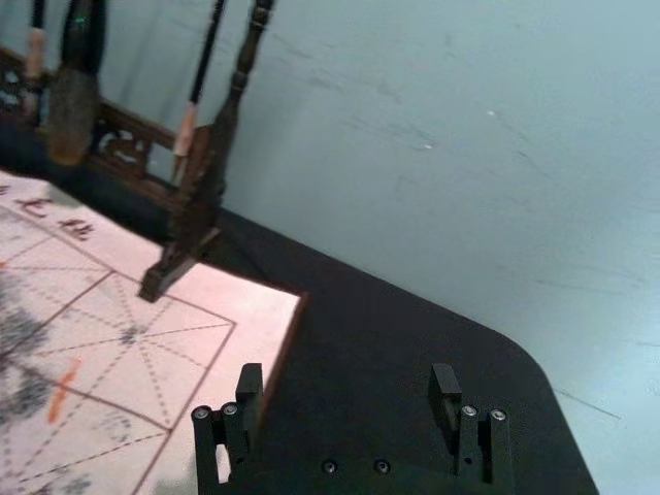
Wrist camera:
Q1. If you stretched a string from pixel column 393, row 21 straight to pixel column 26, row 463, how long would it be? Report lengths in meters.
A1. 0.398 meters.

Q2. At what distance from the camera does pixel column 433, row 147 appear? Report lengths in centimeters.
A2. 39.8 centimeters.

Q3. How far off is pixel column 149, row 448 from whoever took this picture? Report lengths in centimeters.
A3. 21.1 centimeters.

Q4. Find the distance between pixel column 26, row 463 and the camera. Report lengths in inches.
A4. 7.3 inches.

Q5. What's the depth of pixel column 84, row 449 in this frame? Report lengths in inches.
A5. 7.8 inches.

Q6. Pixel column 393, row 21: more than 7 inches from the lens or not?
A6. Yes.

